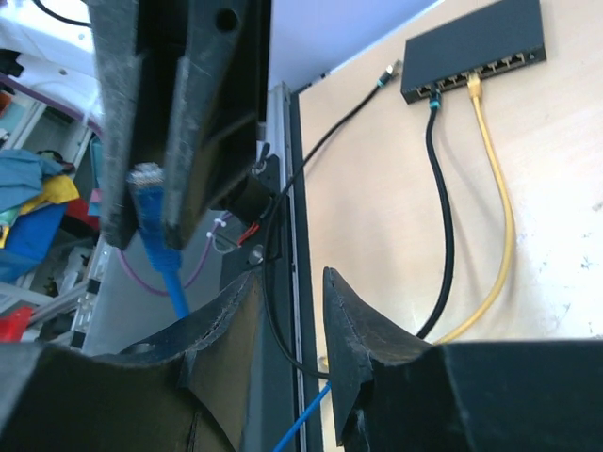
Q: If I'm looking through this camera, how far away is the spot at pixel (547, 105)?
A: approx. 0.369 m
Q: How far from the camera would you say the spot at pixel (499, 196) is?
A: approx. 0.359 m
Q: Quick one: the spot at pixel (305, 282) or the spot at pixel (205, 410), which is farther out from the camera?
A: the spot at pixel (305, 282)
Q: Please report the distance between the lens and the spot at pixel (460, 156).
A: approx. 0.405 m
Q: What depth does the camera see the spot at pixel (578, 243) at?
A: approx. 0.300 m
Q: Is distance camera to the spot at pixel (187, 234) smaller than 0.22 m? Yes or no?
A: yes
